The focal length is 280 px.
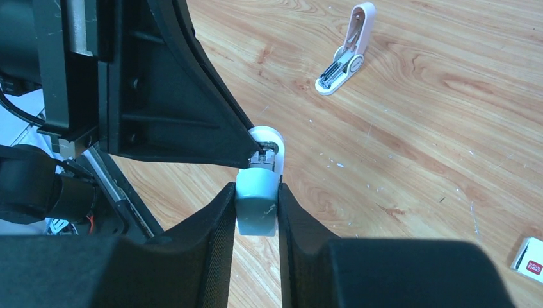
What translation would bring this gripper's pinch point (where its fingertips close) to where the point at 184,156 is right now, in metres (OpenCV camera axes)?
(-0.041, -0.017, 0.004)

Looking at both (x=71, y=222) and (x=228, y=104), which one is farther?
(x=71, y=222)

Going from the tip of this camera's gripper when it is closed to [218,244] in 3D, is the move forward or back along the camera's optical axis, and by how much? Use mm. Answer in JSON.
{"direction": "back", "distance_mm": 61}

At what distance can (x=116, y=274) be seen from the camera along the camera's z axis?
0.037 meters

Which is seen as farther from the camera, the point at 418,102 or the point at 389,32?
the point at 389,32

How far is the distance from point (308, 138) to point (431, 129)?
0.443ft

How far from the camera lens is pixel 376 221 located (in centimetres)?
28.2

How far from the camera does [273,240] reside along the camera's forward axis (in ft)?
1.029

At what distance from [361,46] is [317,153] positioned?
13.7 centimetres

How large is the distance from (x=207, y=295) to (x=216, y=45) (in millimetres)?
454

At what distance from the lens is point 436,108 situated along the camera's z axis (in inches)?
11.76

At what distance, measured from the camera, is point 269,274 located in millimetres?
302

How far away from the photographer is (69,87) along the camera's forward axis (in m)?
0.114

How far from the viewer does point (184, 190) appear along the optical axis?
1.261 feet

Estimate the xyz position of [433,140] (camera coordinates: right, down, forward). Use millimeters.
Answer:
(173, -12, 288)

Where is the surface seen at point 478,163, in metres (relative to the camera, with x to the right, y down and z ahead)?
(0.204, 0.011, 0.266)

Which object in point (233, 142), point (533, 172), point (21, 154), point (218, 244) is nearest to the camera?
point (218, 244)

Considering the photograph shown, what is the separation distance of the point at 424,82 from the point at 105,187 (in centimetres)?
48.1

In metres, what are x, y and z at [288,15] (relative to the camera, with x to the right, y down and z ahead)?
(0.030, -0.213, 0.427)

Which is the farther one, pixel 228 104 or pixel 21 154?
pixel 21 154

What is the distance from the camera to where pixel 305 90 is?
368 millimetres

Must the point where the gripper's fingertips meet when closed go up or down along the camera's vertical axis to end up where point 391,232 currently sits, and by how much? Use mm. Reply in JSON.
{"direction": "down", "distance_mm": 60}

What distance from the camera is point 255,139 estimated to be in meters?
0.162

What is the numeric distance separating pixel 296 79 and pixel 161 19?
28.3cm

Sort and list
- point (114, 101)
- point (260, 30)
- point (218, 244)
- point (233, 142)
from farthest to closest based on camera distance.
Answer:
point (260, 30) > point (233, 142) > point (114, 101) > point (218, 244)

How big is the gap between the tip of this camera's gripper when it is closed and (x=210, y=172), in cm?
24.2

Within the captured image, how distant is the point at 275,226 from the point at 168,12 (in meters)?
0.110
